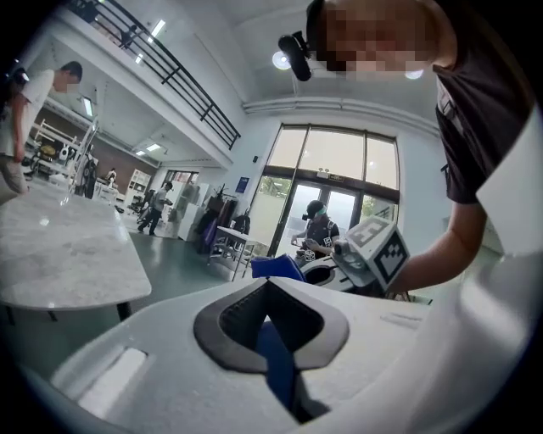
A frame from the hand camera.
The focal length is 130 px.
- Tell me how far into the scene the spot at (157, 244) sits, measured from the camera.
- about 2.29 meters
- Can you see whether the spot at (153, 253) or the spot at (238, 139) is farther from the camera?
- the spot at (238, 139)
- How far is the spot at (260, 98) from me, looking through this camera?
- about 3.85 meters
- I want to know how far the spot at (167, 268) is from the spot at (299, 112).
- about 5.17 meters
